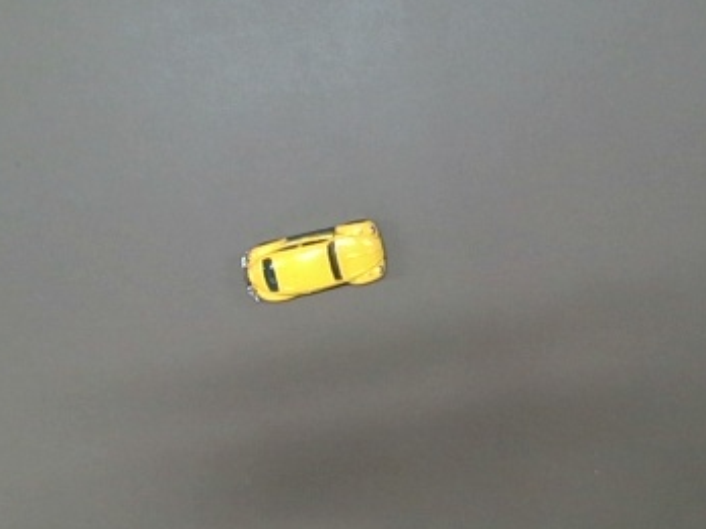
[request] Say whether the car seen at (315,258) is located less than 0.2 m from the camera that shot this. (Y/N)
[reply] N.
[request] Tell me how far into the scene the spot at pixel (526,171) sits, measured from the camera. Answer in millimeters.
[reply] 613
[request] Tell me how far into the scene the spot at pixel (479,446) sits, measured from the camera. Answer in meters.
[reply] 0.644
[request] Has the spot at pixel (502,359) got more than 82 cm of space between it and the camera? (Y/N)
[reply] N.
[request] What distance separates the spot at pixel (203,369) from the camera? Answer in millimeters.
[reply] 637
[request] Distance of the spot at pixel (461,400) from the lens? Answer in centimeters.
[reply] 63.9
